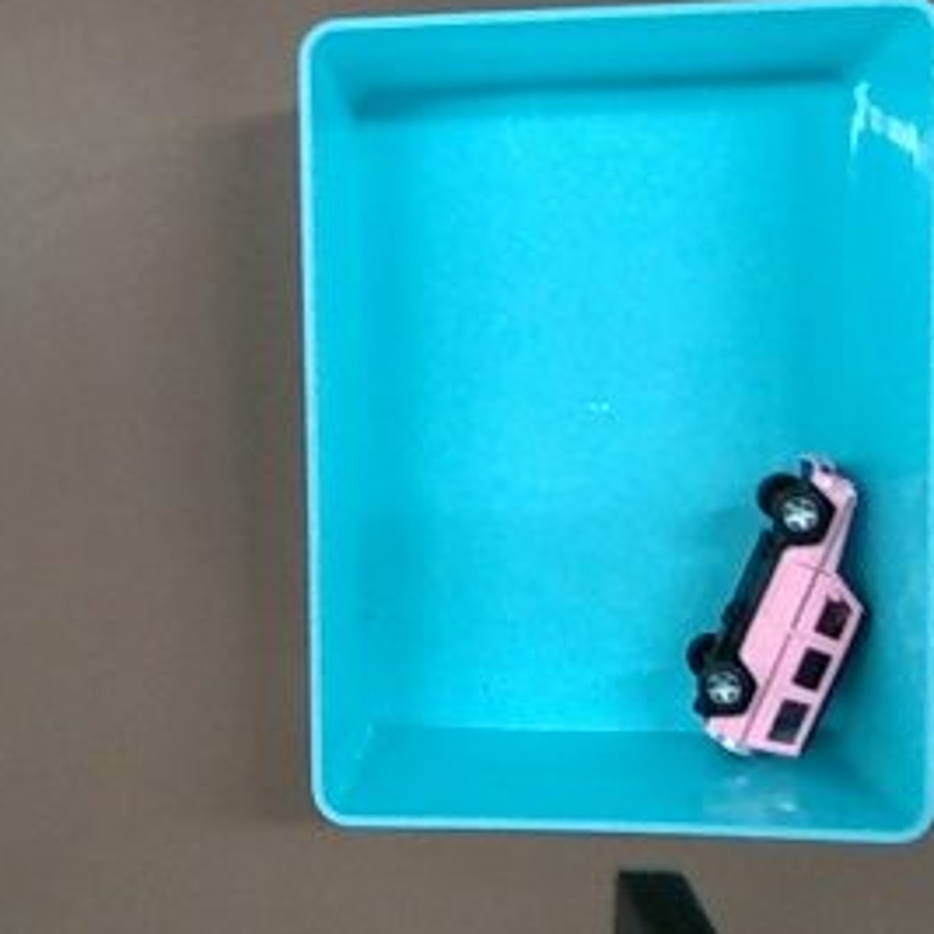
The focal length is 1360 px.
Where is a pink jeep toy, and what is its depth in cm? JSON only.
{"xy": [767, 673], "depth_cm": 57.2}
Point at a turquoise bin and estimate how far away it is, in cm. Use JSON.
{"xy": [627, 246], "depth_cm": 61.5}
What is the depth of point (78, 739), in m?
0.670
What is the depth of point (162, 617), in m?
0.659
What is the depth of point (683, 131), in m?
0.608
